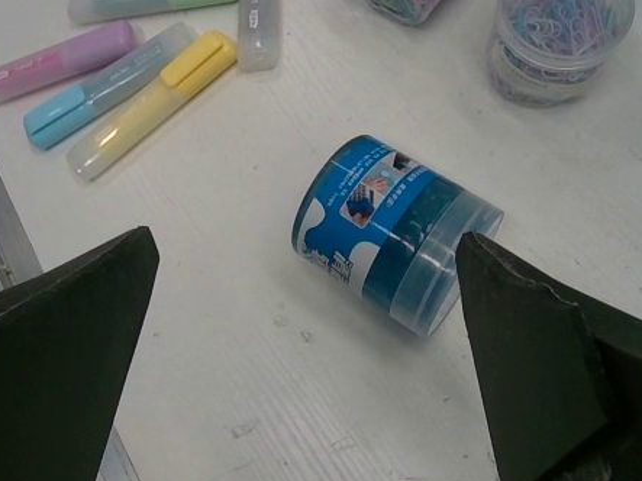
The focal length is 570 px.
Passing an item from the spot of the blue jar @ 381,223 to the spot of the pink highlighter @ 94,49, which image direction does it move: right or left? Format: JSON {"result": "left"}
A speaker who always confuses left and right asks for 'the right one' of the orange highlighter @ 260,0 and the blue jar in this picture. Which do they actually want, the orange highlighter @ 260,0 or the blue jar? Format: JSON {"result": "the orange highlighter"}
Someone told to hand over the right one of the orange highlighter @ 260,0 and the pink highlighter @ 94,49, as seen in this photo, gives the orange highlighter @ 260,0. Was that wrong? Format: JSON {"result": "no"}
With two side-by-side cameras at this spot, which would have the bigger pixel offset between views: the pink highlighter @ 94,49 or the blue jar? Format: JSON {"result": "the blue jar"}
